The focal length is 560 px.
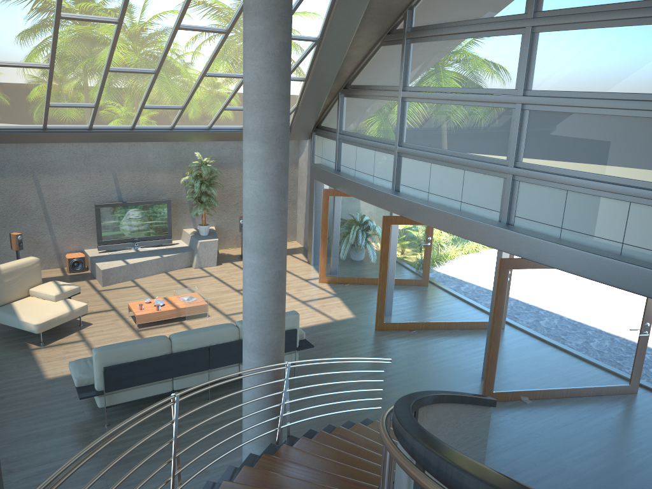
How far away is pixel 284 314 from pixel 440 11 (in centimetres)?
548

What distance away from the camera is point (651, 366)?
28.1ft

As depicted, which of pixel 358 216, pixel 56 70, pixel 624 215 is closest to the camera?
pixel 624 215

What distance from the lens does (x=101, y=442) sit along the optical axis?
6.27m

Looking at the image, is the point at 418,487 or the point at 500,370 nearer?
the point at 418,487

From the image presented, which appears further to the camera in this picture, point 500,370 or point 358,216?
point 358,216

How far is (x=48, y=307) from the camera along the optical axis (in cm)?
882

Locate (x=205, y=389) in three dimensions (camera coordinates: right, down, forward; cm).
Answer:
(-78, 94, 367)

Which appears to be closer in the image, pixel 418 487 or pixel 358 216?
pixel 418 487

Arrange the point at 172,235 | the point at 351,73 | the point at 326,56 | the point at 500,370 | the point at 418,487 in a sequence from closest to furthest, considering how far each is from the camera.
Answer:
1. the point at 418,487
2. the point at 500,370
3. the point at 326,56
4. the point at 351,73
5. the point at 172,235

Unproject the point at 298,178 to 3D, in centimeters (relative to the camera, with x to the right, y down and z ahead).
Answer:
(-71, -168, 1439)

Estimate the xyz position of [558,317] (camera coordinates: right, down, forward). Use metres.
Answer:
(2.99, 0.94, 7.27)

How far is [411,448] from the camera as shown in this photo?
7.12 feet

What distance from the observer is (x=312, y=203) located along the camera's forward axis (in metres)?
12.5

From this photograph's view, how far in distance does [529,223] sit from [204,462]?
4.79 metres

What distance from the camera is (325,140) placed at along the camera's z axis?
12416 mm

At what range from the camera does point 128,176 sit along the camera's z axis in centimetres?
1223

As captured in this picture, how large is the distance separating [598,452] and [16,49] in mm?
8985

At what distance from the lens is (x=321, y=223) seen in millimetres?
11390

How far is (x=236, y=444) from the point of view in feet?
20.8

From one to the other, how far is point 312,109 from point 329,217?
2.27m

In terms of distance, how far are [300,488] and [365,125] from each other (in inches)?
299

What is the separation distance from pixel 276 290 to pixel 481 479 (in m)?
3.42
